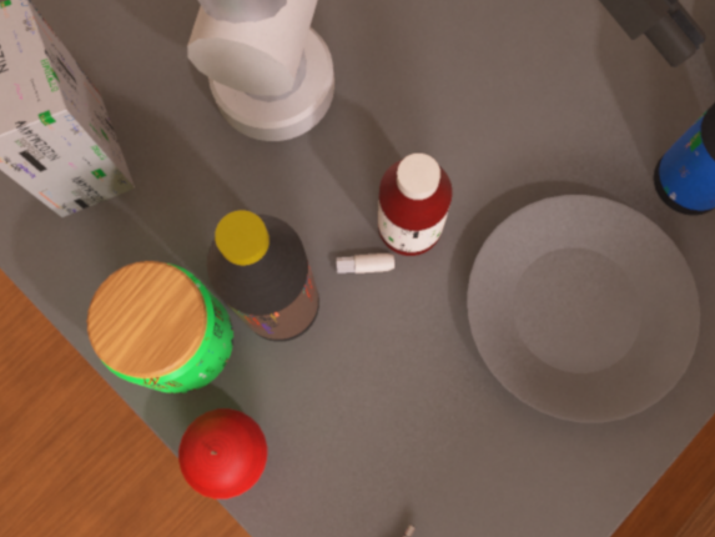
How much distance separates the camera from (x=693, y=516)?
1.333 metres

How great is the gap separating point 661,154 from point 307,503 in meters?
0.425

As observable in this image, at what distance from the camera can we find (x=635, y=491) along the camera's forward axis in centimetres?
60.8

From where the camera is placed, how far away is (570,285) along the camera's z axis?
0.644 m

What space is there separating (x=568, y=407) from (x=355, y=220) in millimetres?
234

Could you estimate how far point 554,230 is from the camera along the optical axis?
0.649 m

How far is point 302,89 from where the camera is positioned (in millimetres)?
657

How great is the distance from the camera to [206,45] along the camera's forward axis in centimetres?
55.1

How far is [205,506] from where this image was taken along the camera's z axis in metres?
1.362

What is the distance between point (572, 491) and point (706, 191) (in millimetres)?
260

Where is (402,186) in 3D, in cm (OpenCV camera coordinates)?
(3.2, -5.8, 54.1)

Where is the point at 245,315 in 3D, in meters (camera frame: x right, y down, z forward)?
(-0.077, 0.032, 0.530)

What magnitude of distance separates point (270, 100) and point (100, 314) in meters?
0.232

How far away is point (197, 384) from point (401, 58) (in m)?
0.341

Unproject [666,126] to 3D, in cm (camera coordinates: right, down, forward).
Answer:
(27.5, -12.6, 68.1)

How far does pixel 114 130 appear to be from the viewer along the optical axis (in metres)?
0.689

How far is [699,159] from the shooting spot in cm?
58.3

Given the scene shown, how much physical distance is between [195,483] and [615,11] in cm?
43.3
